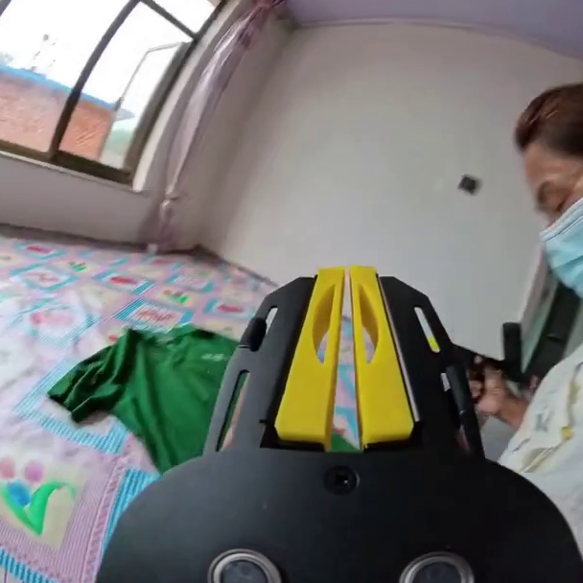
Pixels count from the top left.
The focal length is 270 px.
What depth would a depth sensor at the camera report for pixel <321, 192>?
Seen from the camera, pixel <321, 192> lies at a depth of 6 ft.
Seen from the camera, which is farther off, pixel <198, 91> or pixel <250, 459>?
Measured from the camera, the farther of pixel <198, 91> and pixel <250, 459> is pixel <198, 91>.
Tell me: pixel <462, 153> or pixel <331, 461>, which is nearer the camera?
Pixel <462, 153> and pixel <331, 461> differ in depth, and the closer of them is pixel <331, 461>.
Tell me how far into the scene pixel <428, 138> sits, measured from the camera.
The picture puts pixel <428, 138> at a depth of 4 ft.
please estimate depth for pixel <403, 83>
The camera depth at pixel <403, 83> is 4 ft.
